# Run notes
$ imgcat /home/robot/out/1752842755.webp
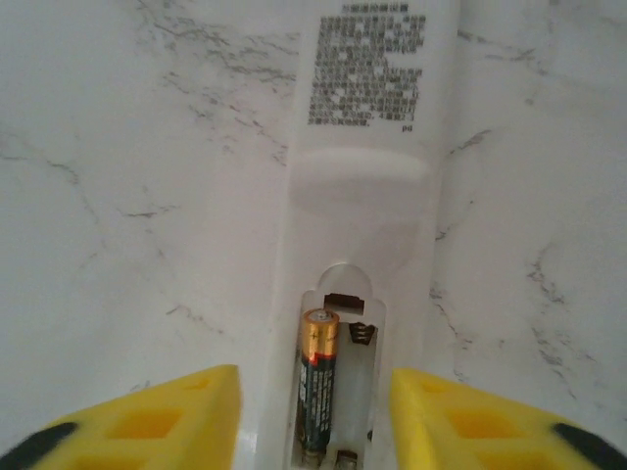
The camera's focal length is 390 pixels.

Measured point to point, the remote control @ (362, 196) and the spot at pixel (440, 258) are 3.6 cm apart.
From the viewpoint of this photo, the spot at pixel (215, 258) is 14.5 cm away.
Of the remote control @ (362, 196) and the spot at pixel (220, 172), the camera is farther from the spot at pixel (220, 172).
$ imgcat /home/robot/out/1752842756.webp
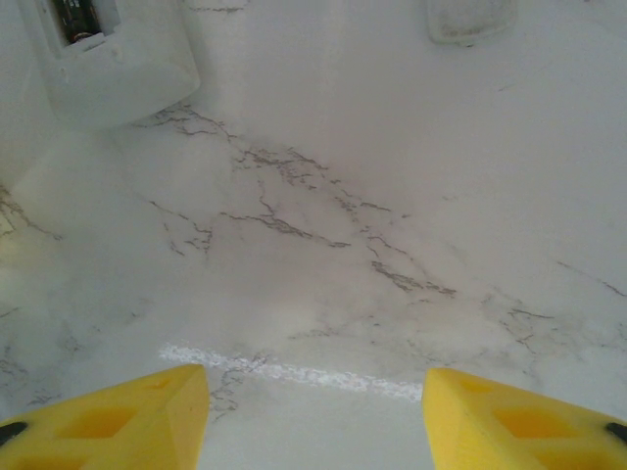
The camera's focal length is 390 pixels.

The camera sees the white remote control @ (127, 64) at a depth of 11.4 cm.
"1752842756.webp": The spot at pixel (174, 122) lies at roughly 13.8 cm from the camera.
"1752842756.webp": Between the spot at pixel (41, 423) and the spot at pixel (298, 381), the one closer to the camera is the spot at pixel (41, 423).
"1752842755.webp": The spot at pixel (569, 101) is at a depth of 12.0 cm.
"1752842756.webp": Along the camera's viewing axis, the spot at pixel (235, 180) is 13.7 cm out.
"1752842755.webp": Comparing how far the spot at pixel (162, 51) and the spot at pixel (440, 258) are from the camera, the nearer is the spot at pixel (440, 258).
